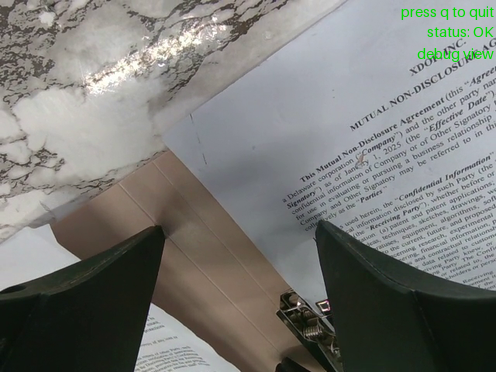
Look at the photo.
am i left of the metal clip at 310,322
Yes
